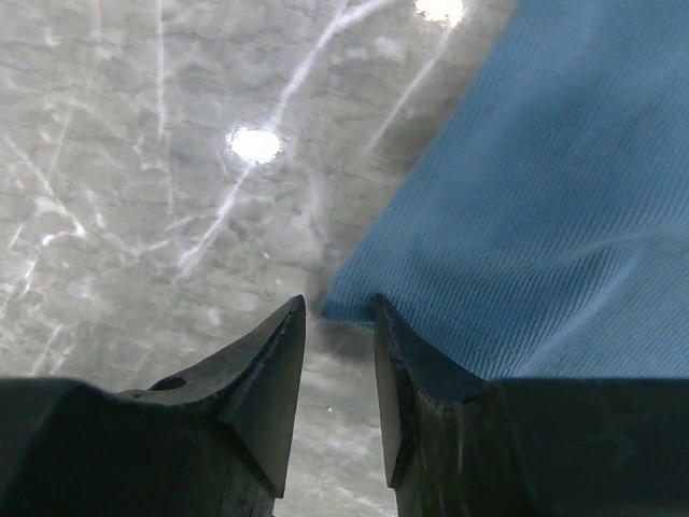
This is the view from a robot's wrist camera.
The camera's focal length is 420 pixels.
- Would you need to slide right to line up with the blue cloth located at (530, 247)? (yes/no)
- Yes
